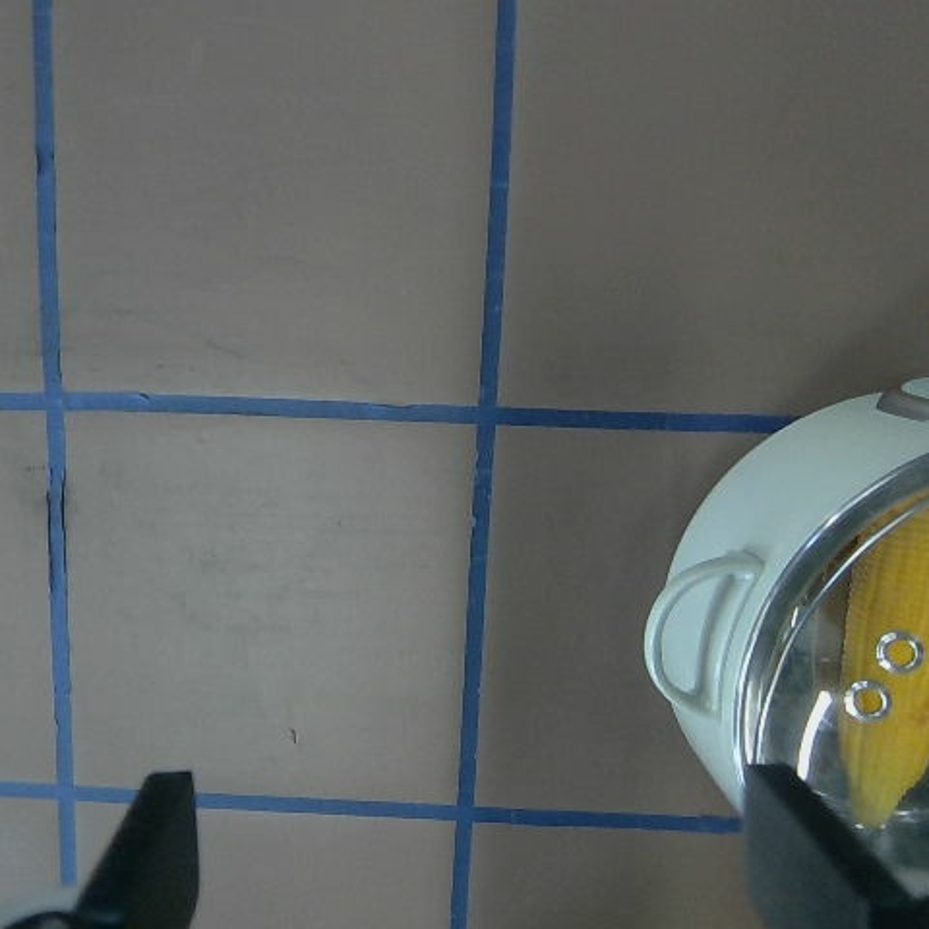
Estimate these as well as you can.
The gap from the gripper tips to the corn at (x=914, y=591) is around 13 in.
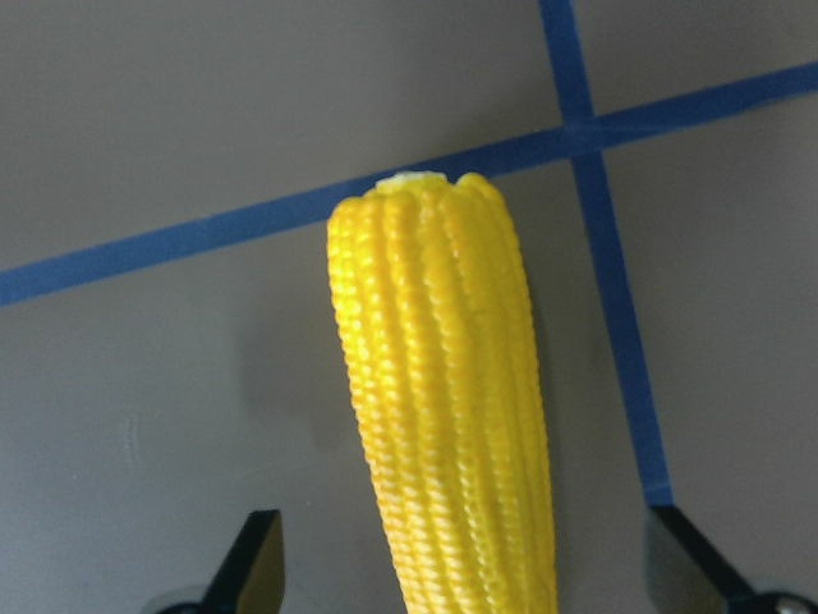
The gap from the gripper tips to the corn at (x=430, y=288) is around 3 in.
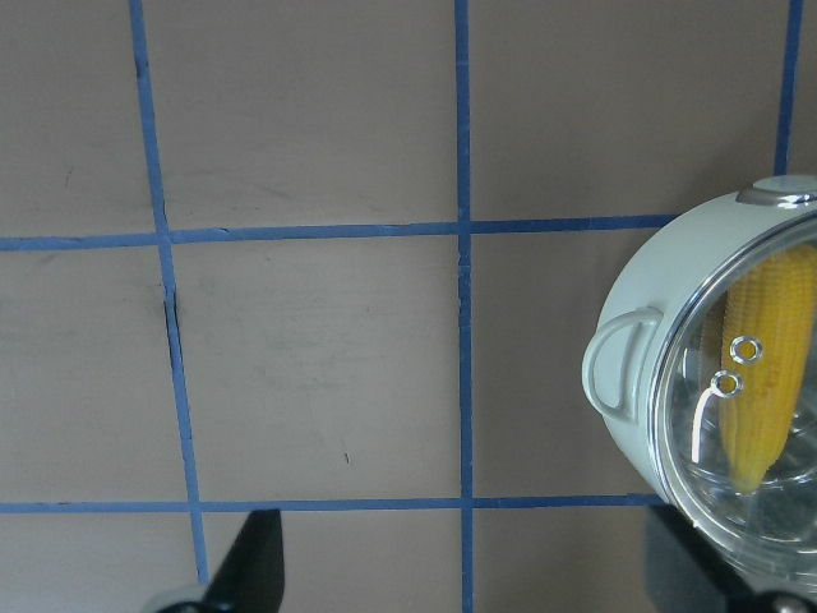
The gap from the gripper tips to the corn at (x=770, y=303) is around 12 in.
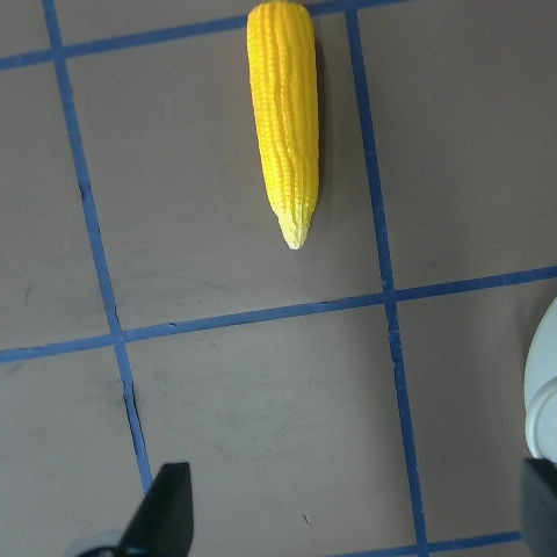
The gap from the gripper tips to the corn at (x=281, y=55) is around 13 in.
